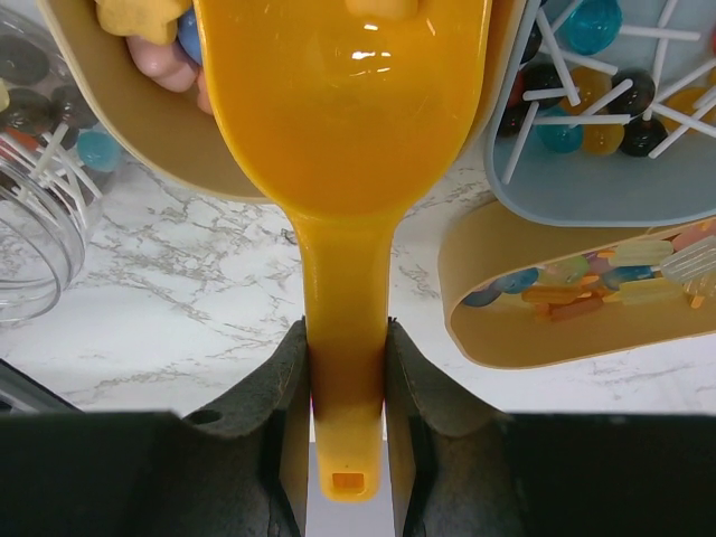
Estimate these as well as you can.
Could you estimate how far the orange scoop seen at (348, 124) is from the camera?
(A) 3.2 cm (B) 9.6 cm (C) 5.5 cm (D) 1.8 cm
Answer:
(B) 9.6 cm
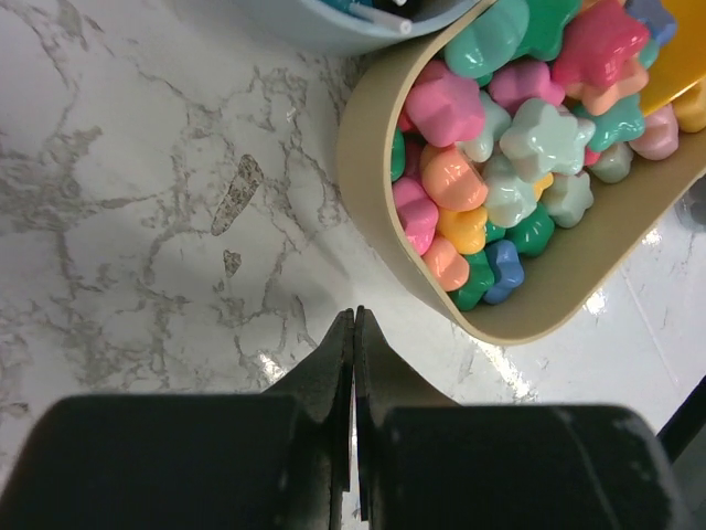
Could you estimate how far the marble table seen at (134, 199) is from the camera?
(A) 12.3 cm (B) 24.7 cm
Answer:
(A) 12.3 cm
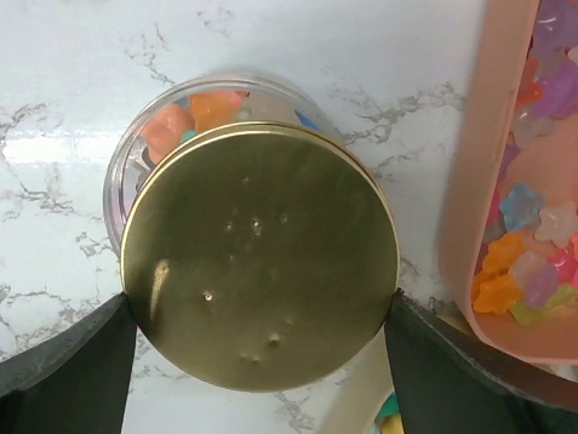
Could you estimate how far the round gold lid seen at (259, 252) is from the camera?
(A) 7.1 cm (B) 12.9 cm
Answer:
(B) 12.9 cm
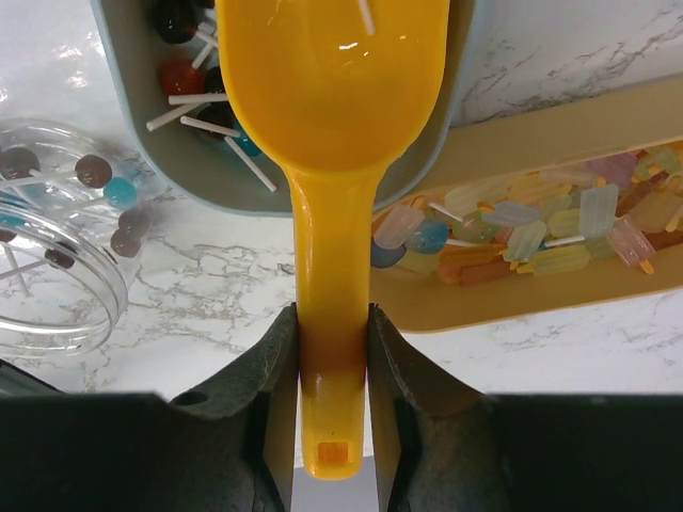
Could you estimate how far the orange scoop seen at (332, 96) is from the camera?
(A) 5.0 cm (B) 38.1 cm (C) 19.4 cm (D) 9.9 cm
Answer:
(D) 9.9 cm
